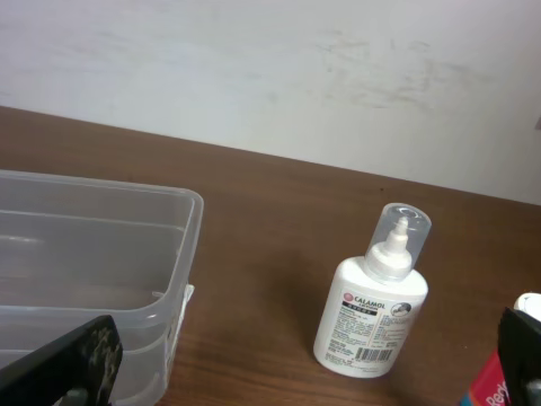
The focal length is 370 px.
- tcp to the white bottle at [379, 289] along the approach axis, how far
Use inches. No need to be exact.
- 5 in
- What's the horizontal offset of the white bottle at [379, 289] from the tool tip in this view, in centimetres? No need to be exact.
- Right by 5 cm
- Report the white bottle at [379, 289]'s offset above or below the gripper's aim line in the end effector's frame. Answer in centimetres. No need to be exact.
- Down by 8 cm
